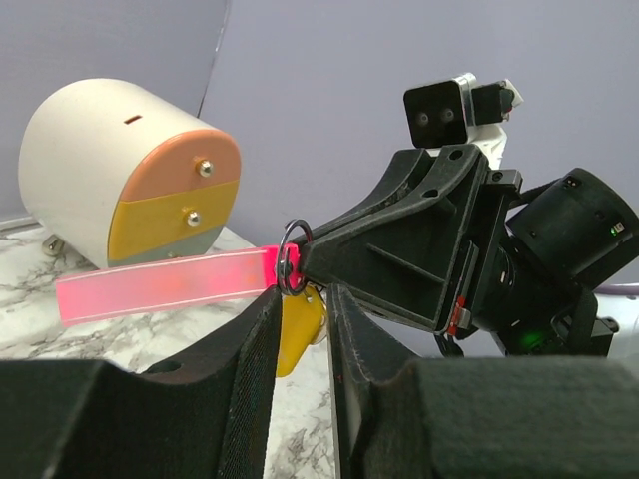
(1) fingers to the yellow key how far
(in cm) Tell me briefly.
Solution: I estimate 1.5 centimeters.
(2) Compared with the jaws, is the cylinder located at column 125, row 175 on the left or the right? Tell me briefly.
Solution: For the cylinder located at column 125, row 175, it's left.
(3) Distance from the jaw tips to the cylinder located at column 125, row 175 along the approach axis, in cm? Tell me briefly.
Solution: About 24.8 centimeters.
(4) How far is the pink elongated key tag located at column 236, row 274 from where the fingertips are, in cm? Tell me briefly.
Solution: Approximately 2.6 centimeters.
